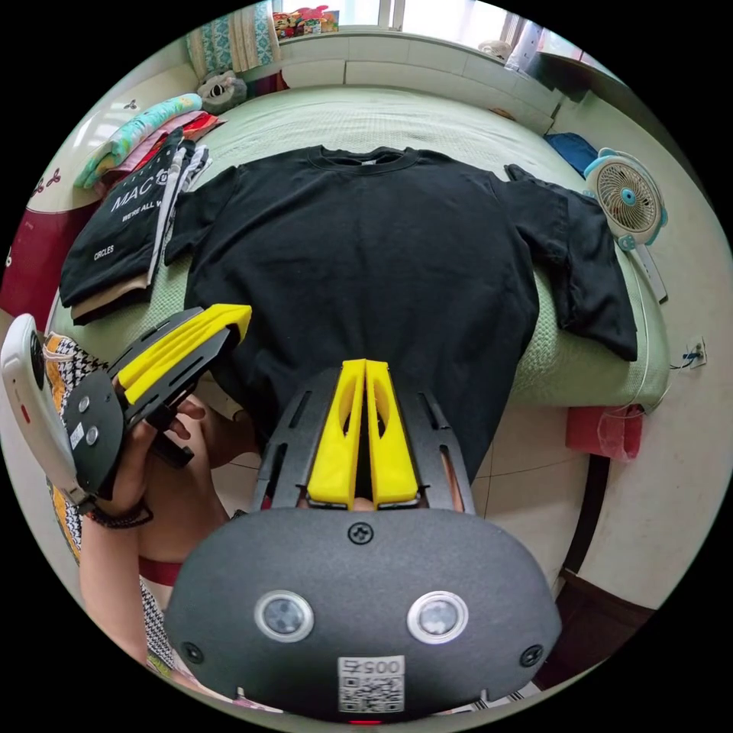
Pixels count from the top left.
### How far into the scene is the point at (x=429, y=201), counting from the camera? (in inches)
11.1 inches

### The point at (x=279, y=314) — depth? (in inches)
9.5 inches

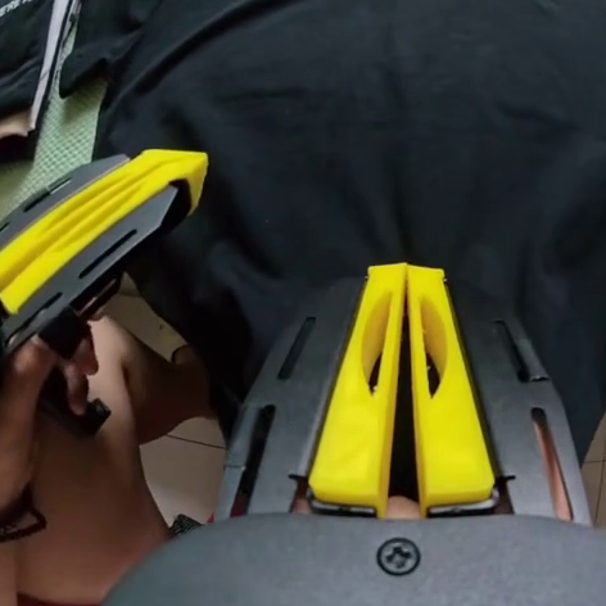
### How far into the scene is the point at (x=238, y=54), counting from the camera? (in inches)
10.9 inches

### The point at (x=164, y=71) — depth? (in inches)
11.8 inches

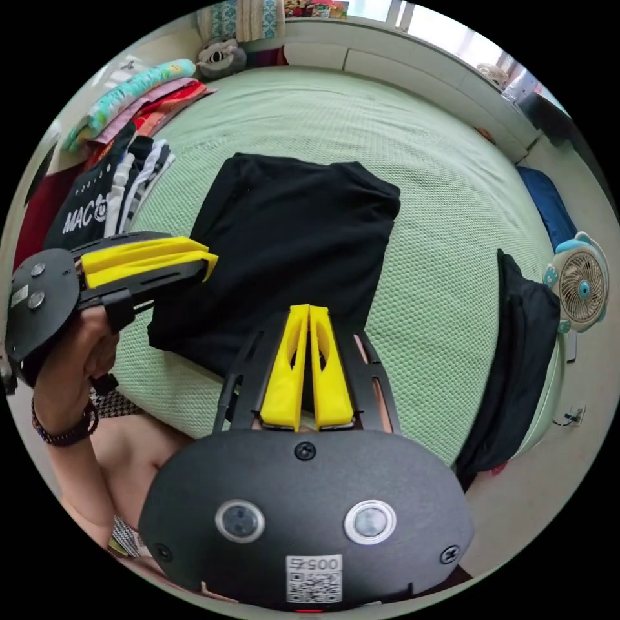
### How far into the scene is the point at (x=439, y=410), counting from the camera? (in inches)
8.5 inches

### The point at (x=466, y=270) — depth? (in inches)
9.9 inches

